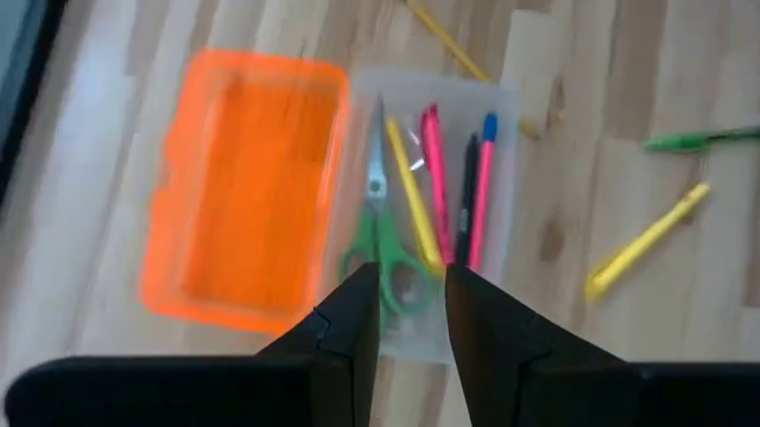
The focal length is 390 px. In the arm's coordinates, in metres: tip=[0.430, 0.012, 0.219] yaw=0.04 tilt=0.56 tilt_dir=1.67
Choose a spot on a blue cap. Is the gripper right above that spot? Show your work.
Blue cap: pixel (489, 126)
Where the gripper would land: (407, 292)
Error right in the picture ≈ 0.070 m
Error up in the picture ≈ 0.134 m
Picture right, in the arm's axes = (cos(yaw), sin(yaw)) = (cos(0.04), sin(0.04)) = (0.999, 0.040)
Picture up, in the arm's axes = (-sin(yaw), cos(yaw)) = (-0.040, 0.999)
Move = error right × picture right + error up × picture up = 0.070 × (0.999, 0.040) + 0.134 × (-0.040, 0.999) = (0.065, 0.137) m
Target = tip + move = (0.430, 0.012) + (0.065, 0.137) = (0.495, 0.149) m
Length of the move = √(0.065² + 0.137²) = 0.152 m
Lined up (within 0.02 m)? 0.152 ≥ 0.02, so no
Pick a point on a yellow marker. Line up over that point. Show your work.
Yellow marker: pixel (412, 193)
Where the gripper would land: (407, 292)
Error right in the picture ≈ 0.005 m
Error up in the picture ≈ 0.079 m
Picture right, in the arm's axes = (cos(yaw), sin(yaw)) = (cos(0.04), sin(0.04)) = (0.999, 0.040)
Picture up, in the arm's axes = (-sin(yaw), cos(yaw)) = (-0.040, 0.999)
Move = error right × picture right + error up × picture up = 0.005 × (0.999, 0.040) + 0.079 × (-0.040, 0.999) = (0.002, 0.079) m
Target = tip + move = (0.430, 0.012) + (0.002, 0.079) = (0.432, 0.091) m
Length of the move = √(0.002² + 0.079²) = 0.079 m
Lined up before the move (within 0.02 m)? 0.079 ≥ 0.02, so no
